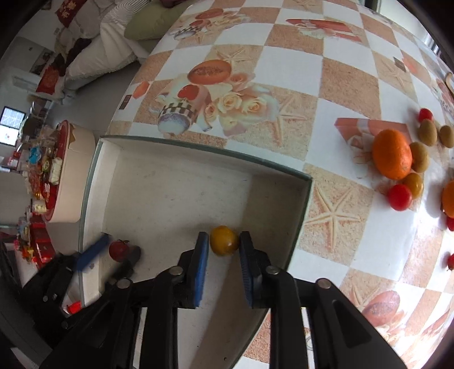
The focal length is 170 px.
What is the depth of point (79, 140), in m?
0.820
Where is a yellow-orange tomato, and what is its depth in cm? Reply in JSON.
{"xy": [224, 241], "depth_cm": 11.5}
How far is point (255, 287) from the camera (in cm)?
7.0
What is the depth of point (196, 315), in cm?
13.2
